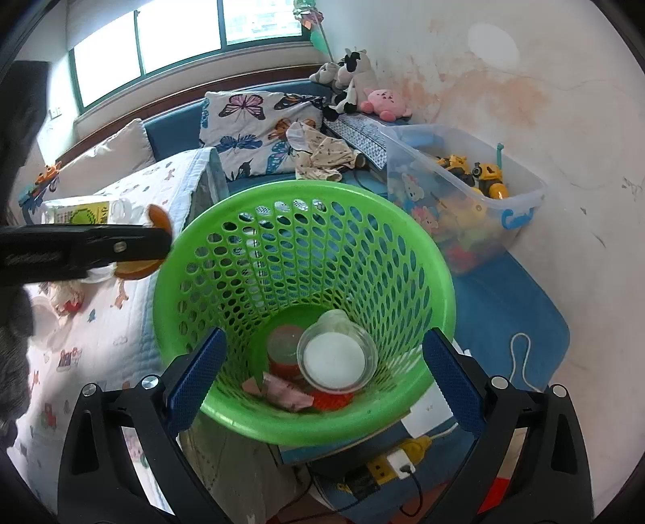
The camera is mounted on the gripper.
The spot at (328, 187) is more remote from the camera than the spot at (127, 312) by 4.1 inches.
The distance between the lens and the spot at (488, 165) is 21.0 inches.
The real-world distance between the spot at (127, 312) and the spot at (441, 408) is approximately 19.6 inches.
